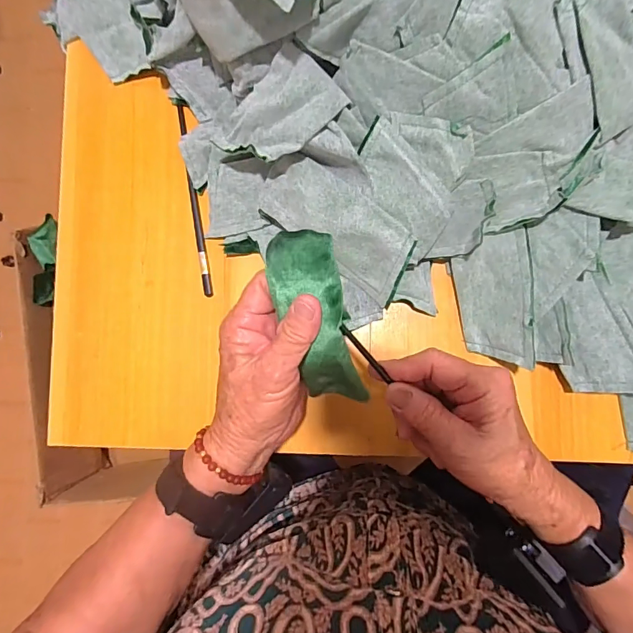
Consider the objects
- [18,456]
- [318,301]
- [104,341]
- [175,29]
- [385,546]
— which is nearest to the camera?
[318,301]

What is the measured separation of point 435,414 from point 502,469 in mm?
52

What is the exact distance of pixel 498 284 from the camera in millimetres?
356

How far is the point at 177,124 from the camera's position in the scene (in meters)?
0.40

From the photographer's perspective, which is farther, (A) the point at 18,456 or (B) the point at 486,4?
(A) the point at 18,456

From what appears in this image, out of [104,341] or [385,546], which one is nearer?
[385,546]

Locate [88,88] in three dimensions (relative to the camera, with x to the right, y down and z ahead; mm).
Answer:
(-219, -219, 404)

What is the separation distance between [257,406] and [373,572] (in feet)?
0.49

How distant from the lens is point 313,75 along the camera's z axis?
31.2cm

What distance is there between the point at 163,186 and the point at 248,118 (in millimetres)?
124

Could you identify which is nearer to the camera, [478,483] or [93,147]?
[478,483]

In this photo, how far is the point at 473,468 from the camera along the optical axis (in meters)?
0.27

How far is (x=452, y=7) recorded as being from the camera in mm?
278

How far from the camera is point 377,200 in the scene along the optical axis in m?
0.33

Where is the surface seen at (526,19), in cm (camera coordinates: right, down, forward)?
(14.1, -19.9, 28.2)

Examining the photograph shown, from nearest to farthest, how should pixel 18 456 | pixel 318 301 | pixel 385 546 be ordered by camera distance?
pixel 318 301 → pixel 385 546 → pixel 18 456

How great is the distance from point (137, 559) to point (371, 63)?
382 mm

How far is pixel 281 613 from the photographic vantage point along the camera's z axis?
243 millimetres

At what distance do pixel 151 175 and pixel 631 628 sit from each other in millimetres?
518

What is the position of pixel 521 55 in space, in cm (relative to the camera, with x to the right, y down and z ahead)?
(14.1, -17.9, 28.8)

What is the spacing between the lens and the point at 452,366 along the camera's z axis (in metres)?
0.28

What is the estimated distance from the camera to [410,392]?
0.959 feet

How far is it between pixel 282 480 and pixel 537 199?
0.30m
